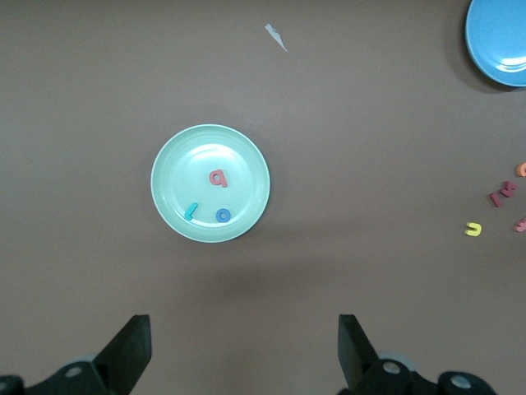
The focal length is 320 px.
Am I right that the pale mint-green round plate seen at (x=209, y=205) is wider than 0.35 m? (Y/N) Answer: N
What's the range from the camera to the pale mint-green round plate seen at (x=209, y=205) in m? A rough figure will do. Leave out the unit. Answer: 0.56
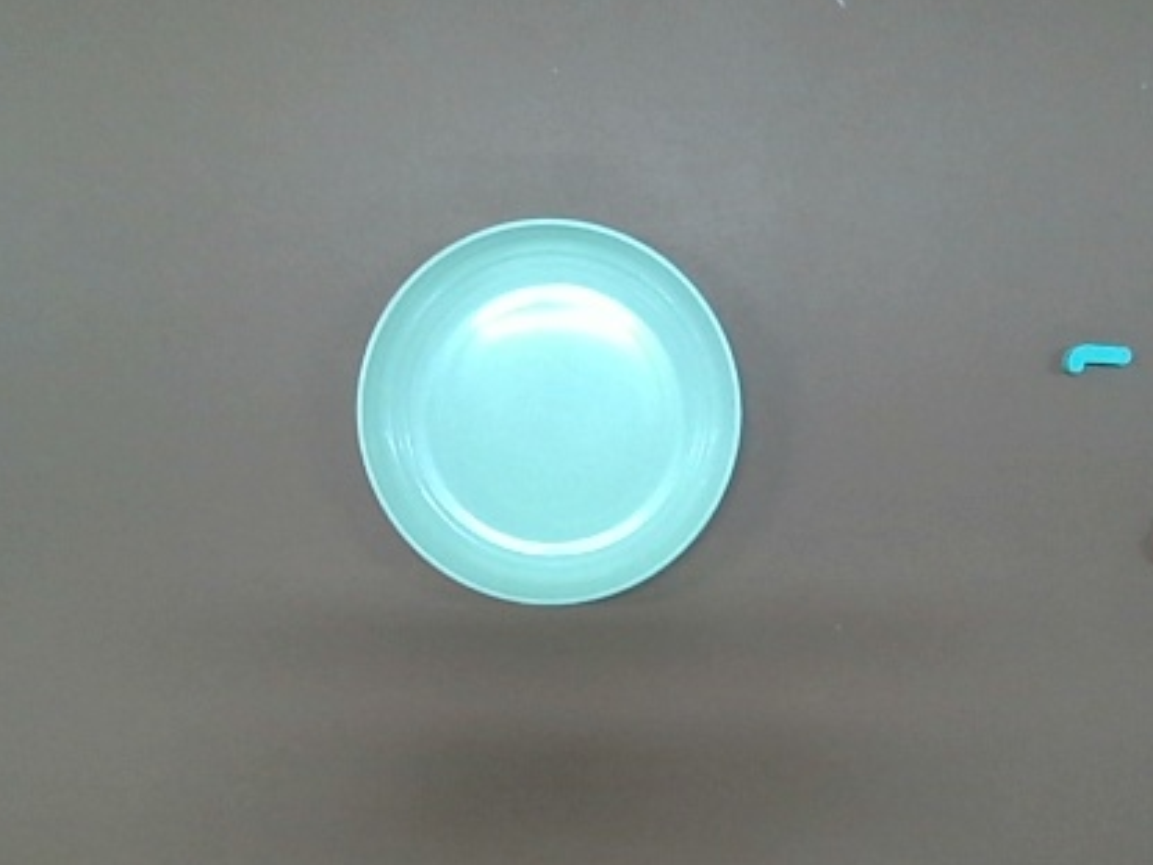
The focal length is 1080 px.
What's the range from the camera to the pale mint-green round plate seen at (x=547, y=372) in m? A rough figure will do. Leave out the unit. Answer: 0.57
